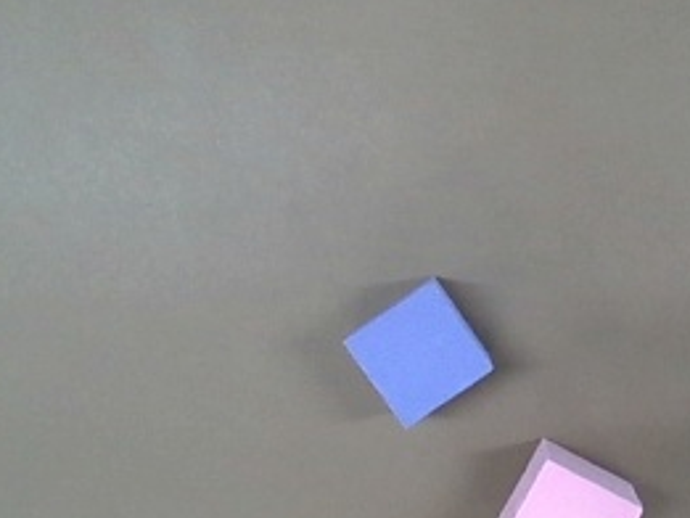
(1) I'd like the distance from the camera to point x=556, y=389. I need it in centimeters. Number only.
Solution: 61.7
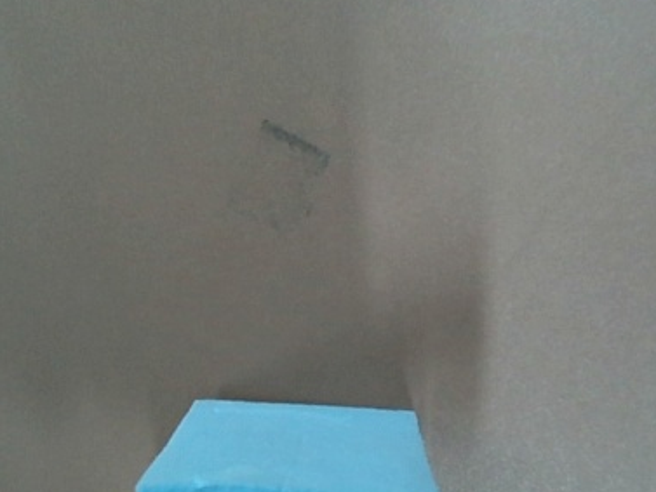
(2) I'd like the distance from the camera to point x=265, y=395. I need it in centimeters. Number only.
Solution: 18.1
